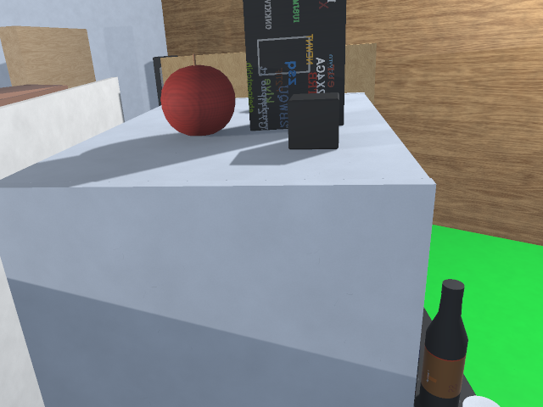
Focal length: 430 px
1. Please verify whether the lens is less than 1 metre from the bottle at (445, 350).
Yes
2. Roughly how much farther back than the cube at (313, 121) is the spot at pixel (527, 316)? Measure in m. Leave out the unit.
1.667
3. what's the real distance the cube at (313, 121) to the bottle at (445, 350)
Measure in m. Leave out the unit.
0.500
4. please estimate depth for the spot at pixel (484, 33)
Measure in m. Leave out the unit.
2.439
